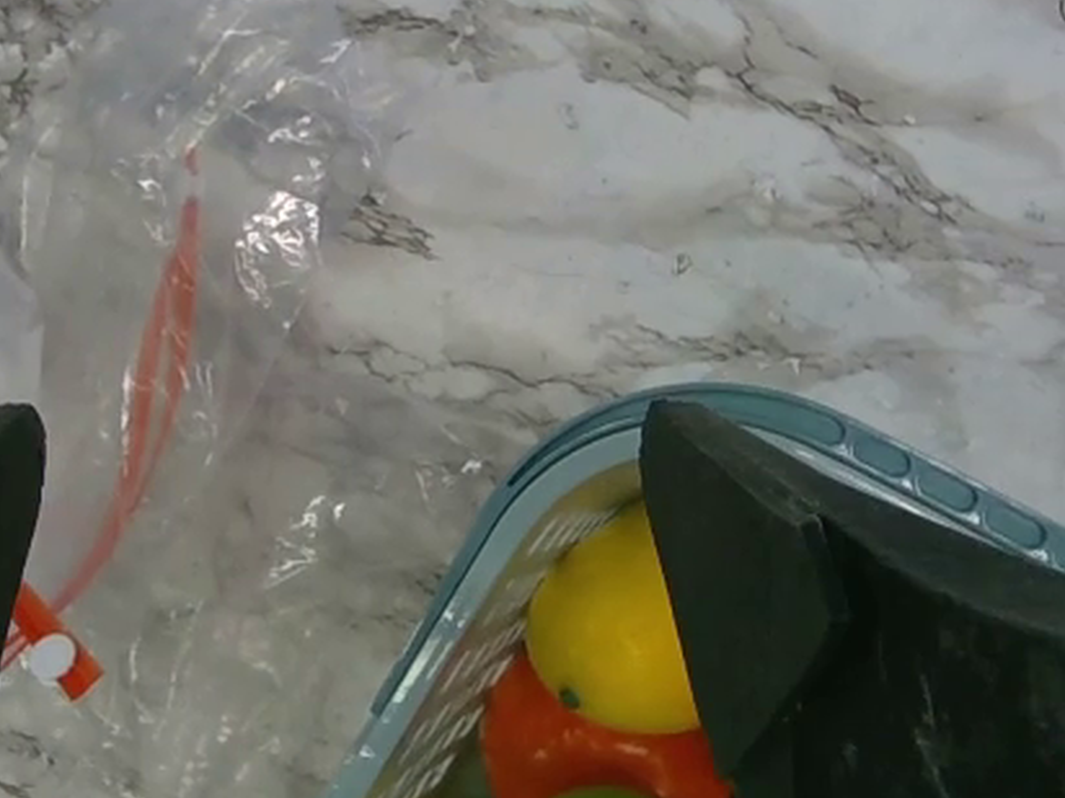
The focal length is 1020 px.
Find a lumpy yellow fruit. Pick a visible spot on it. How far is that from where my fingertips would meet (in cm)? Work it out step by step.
Where the fingertips would meet: pixel (340, 419), depth: about 14.9 cm
Lumpy yellow fruit: pixel (603, 644), depth: about 29.0 cm
Ahead = object depth - fingertip depth = 29.0 - 14.9 = 14.1 cm
Right of the fingertips: about 6.9 cm
Down from the fingertips: about 8.2 cm
Distance = sqrt(ahead^2 + right^2 + down^2) = sqrt(14.1^2 + 6.9^2 + 8.2^2) = 17.7 cm
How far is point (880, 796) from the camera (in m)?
0.08
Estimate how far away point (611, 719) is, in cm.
29.4
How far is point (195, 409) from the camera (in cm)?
45.6
